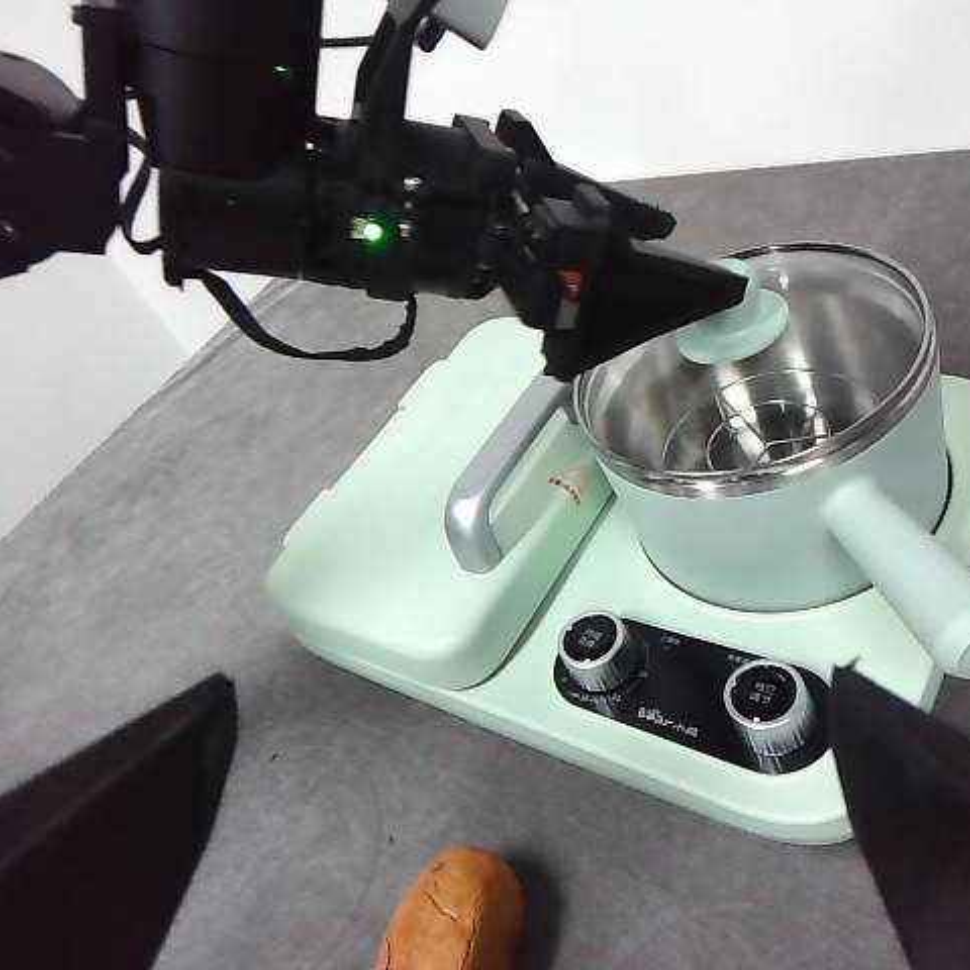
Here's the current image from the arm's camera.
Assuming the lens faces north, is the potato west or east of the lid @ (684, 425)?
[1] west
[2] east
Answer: 1
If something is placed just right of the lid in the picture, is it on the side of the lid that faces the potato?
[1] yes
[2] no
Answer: 2
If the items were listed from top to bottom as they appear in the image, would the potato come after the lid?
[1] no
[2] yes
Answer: 2
